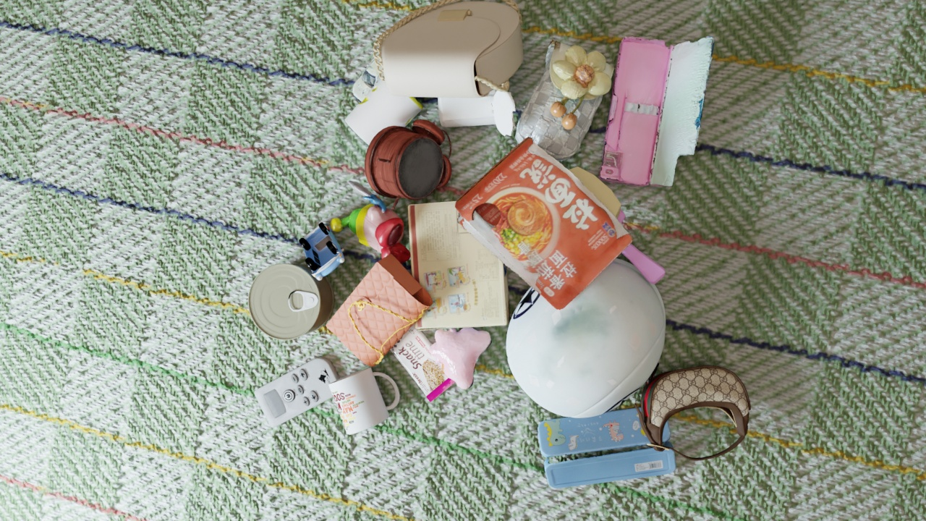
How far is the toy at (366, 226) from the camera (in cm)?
109.9
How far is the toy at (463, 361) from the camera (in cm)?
109.8
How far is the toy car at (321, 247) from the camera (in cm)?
109.7
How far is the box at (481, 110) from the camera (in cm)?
104.7
